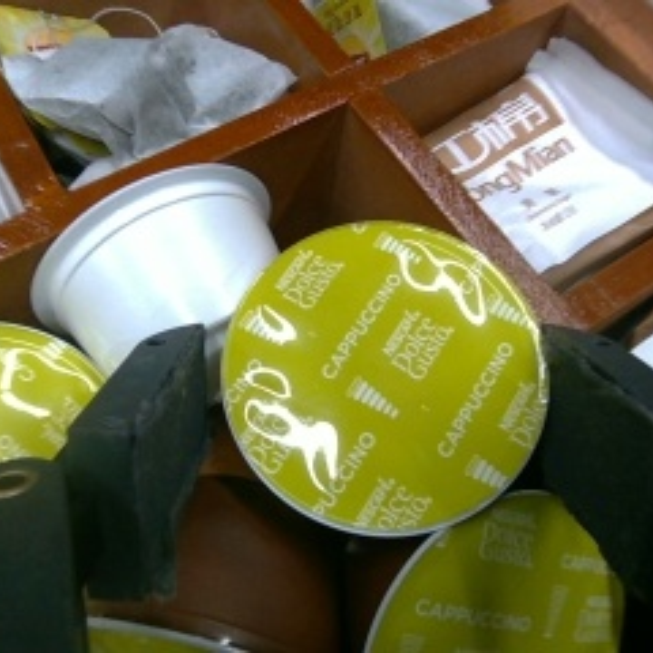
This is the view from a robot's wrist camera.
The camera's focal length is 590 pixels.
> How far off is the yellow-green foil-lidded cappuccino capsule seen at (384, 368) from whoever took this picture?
Approx. 9.6 centimeters.
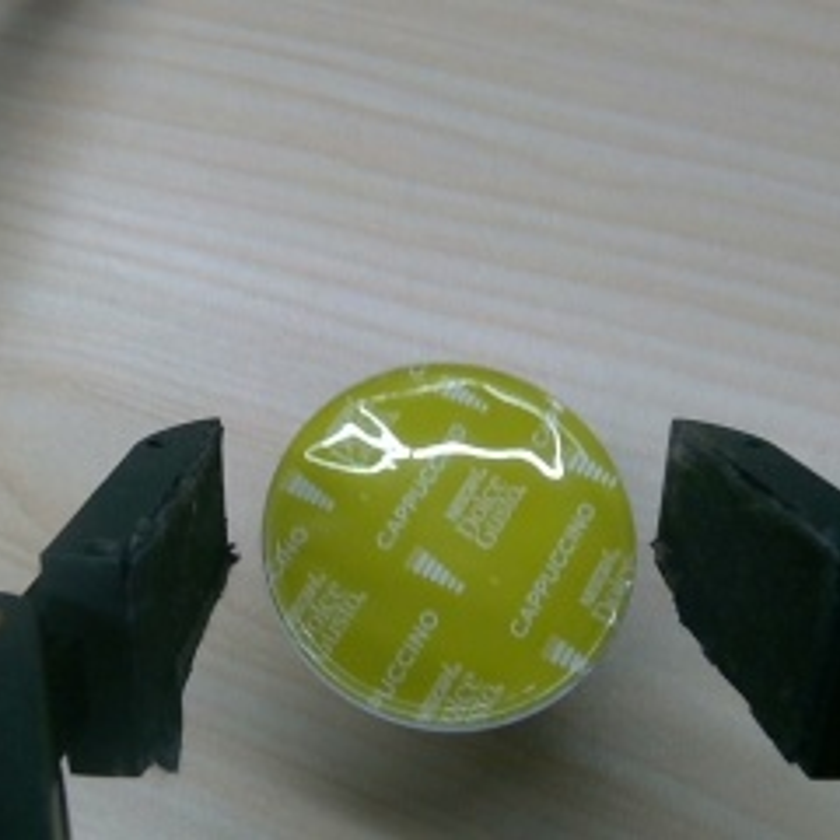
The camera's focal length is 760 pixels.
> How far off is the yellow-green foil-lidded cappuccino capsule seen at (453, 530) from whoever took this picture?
Approx. 9.0 centimeters.
